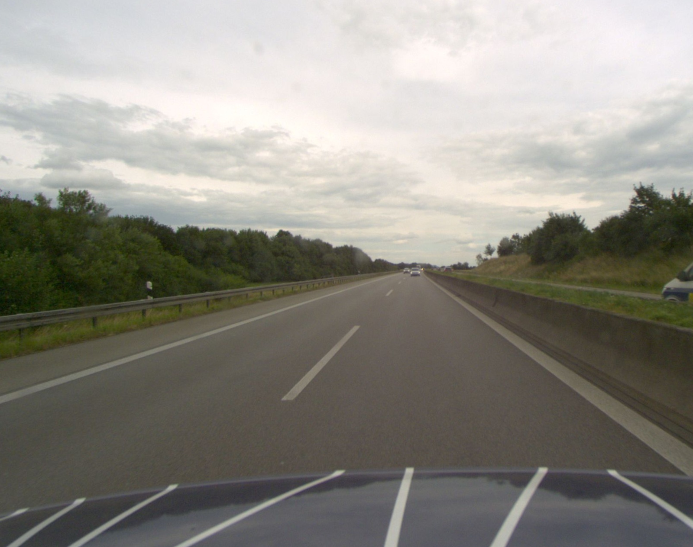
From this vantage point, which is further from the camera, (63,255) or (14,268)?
(63,255)

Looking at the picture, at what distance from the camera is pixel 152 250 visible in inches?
1910

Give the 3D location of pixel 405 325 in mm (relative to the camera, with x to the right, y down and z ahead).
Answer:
(1794, 1497, 11179)

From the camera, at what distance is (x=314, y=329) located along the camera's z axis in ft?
37.3

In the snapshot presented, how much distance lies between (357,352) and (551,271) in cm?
5364

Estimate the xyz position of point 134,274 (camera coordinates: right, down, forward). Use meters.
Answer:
(-20.58, 0.10, 44.02)

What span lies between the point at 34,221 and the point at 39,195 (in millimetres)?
3292

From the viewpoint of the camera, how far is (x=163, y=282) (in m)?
45.7

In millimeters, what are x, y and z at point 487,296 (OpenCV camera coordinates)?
(5117, 826, 13335)

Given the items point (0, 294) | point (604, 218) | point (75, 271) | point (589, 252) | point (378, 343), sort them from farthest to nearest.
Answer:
point (589, 252) > point (604, 218) > point (75, 271) > point (0, 294) > point (378, 343)

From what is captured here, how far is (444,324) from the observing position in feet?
36.0

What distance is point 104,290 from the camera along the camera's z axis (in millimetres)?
38947

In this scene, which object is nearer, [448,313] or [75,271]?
[448,313]

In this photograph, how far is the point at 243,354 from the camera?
28.0 ft

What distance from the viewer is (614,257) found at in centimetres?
4037

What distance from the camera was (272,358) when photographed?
7931mm

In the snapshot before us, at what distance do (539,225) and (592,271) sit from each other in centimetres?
3425

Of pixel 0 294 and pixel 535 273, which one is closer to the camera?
pixel 0 294

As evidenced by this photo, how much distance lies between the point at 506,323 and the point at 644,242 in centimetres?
3698

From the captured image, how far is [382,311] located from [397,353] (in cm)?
729

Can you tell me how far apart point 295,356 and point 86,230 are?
3693cm

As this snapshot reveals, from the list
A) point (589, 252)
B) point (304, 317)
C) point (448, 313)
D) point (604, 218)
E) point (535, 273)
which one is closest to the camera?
point (448, 313)

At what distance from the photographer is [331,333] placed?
10.6 m
